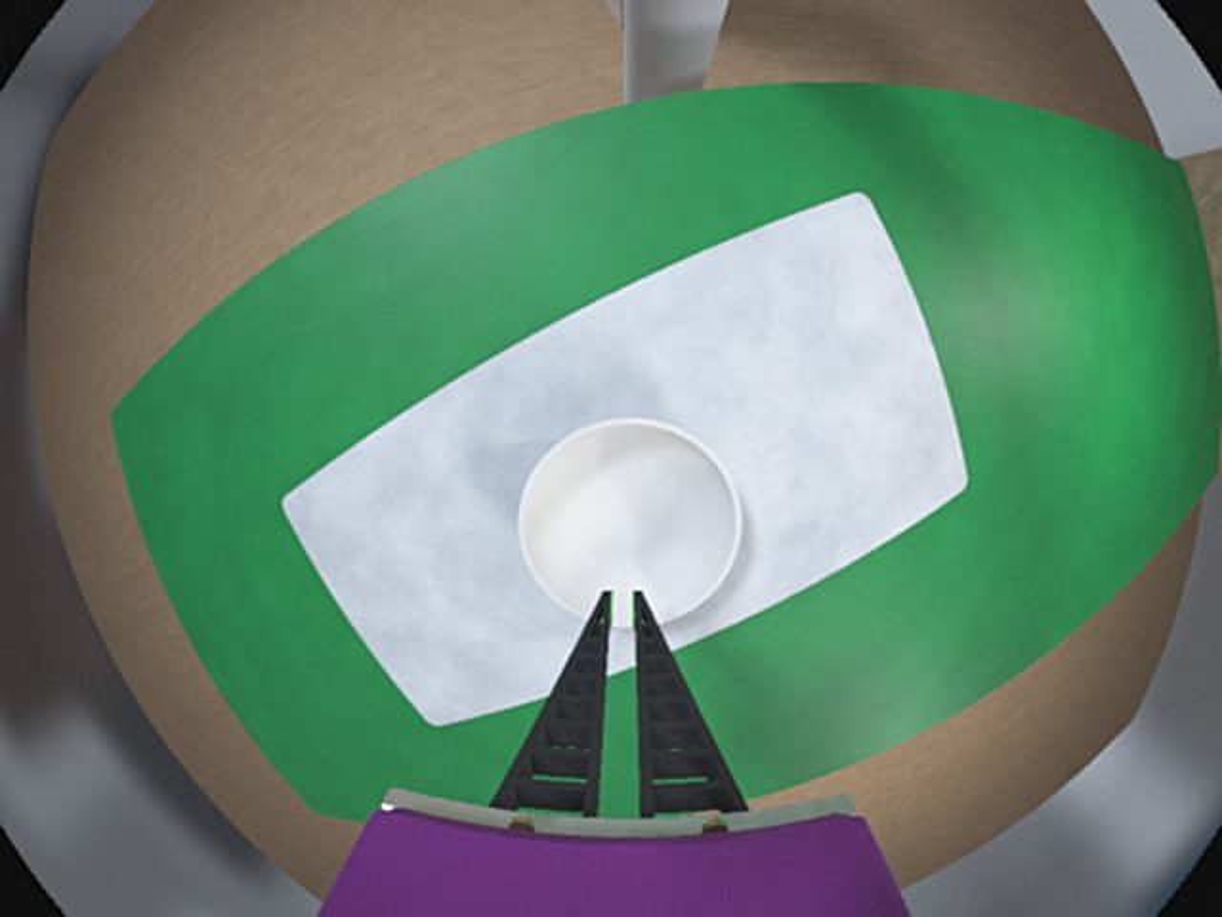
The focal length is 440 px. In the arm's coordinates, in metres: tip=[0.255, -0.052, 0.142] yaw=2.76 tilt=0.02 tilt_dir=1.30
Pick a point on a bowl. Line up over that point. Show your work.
Bowl: pixel (631, 520)
Spot straight below the gripper: (622, 526)
Gap right in the image ≈ 0.005 m
Gap up in the image ≈ 0.003 m
Image right, in the arm's axes = (cos(yaw), sin(yaw)) = (cos(2.76), sin(2.76)) = (-0.928, 0.372)
Image up, in the arm's axes = (-sin(yaw), cos(yaw)) = (-0.372, -0.928)
Move = gap right * image right + gap up * image up = 0.005 * (-0.928, 0.372) + 0.003 * (-0.372, -0.928) = (-0.006, -0.001) m
Target = tip + move = (0.255, -0.052) + (-0.006, -0.001) = (0.249, -0.053) m
Length of the move = sqrt((-0.006)^2 + (-0.001)^2) = 0.006 m
Already lined up (within 0.02 m)? 0.006 < 0.02, so yes
